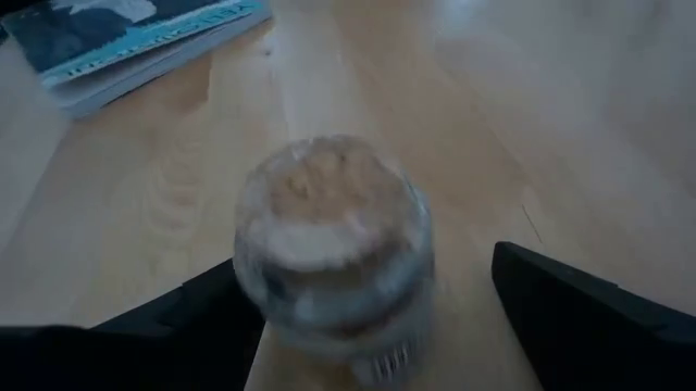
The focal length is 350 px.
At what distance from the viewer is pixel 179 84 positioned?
211 millimetres

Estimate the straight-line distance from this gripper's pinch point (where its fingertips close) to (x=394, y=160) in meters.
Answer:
0.05

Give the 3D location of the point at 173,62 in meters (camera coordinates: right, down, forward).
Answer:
(-0.116, -0.088, 0.229)

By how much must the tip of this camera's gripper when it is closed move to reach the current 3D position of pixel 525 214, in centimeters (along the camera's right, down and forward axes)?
(4.7, -1.3, 0.7)

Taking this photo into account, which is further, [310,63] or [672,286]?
[310,63]

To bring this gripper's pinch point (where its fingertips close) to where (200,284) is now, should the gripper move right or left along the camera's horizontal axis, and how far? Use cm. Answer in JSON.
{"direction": "left", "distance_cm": 4.3}

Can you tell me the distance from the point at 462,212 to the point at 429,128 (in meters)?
0.04

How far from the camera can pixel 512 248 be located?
0.10 meters

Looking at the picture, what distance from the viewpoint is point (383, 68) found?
7.23 inches

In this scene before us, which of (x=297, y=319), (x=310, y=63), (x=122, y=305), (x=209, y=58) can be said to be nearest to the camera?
(x=297, y=319)

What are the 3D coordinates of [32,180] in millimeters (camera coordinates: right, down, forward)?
(-159, -8, 175)

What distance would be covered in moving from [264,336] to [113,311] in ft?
0.19

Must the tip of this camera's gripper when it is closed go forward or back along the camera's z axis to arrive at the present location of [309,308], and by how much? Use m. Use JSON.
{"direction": "back", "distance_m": 0.043}

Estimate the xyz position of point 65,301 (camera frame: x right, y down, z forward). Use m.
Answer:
(-0.103, 0.038, 0.126)

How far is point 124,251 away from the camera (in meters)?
0.14

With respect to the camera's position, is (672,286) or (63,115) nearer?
(672,286)

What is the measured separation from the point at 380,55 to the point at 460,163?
0.09 metres

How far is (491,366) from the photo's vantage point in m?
0.09

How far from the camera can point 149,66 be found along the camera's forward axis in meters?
0.23

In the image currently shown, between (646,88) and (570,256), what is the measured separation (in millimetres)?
92

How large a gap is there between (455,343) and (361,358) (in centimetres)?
2.9

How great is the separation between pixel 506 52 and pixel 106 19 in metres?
0.30

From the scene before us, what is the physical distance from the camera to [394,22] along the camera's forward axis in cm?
21.4

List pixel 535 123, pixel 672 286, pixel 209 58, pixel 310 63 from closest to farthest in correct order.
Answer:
pixel 672 286 < pixel 535 123 < pixel 310 63 < pixel 209 58

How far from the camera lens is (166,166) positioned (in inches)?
6.46

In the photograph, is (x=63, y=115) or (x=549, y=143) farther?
(x=63, y=115)

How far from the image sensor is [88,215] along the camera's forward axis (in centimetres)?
15.2
